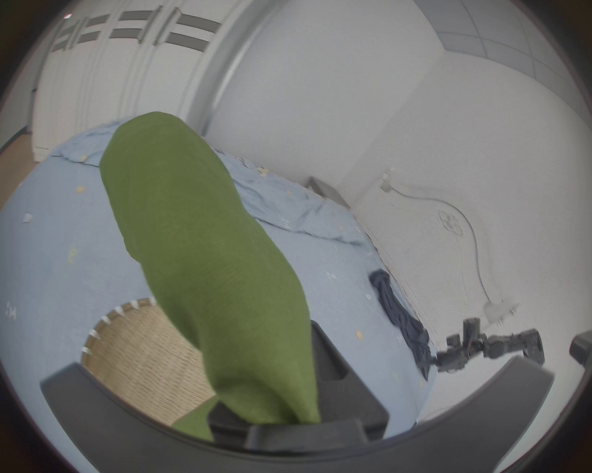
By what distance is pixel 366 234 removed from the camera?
4.262 feet

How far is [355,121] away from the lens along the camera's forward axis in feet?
4.516

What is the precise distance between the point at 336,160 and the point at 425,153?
925 mm

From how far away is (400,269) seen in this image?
3.464 feet

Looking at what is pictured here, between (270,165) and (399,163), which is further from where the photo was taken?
(270,165)

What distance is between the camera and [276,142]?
1.378 meters

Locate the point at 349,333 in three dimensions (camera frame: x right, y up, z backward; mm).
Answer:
(173, -313, -455)

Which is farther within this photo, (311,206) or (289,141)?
(289,141)

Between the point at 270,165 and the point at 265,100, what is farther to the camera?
the point at 270,165

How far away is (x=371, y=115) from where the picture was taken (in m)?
1.345

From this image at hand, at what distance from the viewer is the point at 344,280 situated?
65.1cm

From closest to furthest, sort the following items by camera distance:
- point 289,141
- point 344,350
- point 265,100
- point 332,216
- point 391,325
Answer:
point 344,350 < point 391,325 < point 332,216 < point 265,100 < point 289,141

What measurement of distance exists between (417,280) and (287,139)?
63.45 inches

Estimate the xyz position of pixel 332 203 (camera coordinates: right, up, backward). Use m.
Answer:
(0.259, 0.236, -1.103)

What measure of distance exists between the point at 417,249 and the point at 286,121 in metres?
1.515

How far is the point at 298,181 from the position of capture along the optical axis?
173.7 cm

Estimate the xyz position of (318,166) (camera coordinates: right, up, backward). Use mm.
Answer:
(243, 779, -1659)

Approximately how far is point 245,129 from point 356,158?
1.248 m

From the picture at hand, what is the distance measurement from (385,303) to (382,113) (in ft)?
6.147

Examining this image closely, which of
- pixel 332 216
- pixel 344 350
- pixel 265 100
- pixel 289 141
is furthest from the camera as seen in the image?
pixel 289 141

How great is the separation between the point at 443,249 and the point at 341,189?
1303 millimetres

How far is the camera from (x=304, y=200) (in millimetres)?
833

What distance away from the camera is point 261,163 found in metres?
1.485
